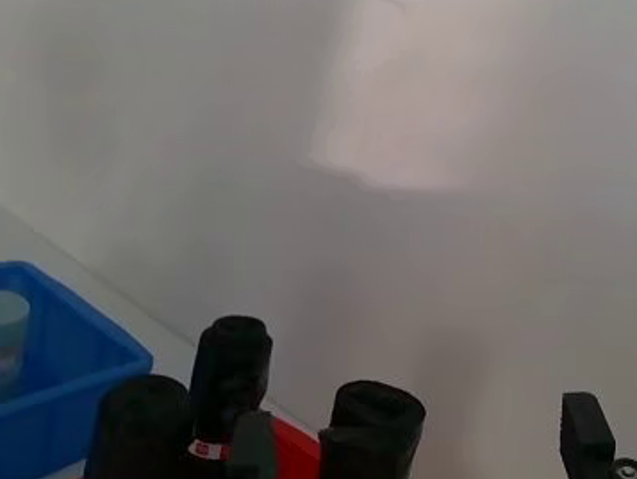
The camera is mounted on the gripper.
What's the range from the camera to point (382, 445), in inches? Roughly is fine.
Around 14 in.

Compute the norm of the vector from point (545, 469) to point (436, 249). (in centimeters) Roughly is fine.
About 17 cm, straight-line.

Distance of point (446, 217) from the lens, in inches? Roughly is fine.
About 20 in.

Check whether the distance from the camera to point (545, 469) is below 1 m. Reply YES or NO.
YES

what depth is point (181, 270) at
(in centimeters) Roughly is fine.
Roughly 68 cm.

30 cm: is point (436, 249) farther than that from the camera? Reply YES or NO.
YES

